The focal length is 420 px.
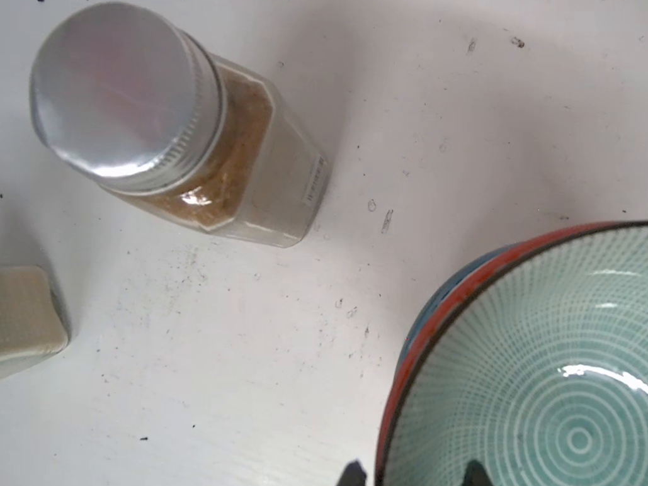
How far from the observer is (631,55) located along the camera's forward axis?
0.189m

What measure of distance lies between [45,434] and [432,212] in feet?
0.707

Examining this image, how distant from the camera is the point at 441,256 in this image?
0.204 meters

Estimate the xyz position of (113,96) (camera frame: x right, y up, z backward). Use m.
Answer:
(-0.048, 0.033, -0.113)

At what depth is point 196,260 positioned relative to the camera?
0.231 meters

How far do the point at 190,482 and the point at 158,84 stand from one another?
0.603 ft

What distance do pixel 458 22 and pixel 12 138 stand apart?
237mm

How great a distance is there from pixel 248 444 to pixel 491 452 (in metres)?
0.135

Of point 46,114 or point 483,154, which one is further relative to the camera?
point 483,154

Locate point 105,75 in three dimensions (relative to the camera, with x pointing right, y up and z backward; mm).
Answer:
(-50, 37, -114)

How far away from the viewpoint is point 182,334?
0.754 feet

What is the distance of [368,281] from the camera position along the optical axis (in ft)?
0.693

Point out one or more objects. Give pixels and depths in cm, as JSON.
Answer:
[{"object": "upright spice jar", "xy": [162, 132], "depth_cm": 11.1}]

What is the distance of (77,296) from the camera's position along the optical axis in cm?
24.3

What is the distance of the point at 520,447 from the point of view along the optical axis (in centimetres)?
11.8

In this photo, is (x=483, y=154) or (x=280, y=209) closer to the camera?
(x=280, y=209)

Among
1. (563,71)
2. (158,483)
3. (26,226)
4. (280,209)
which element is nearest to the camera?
(280,209)

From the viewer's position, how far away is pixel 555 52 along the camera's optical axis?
0.647 ft
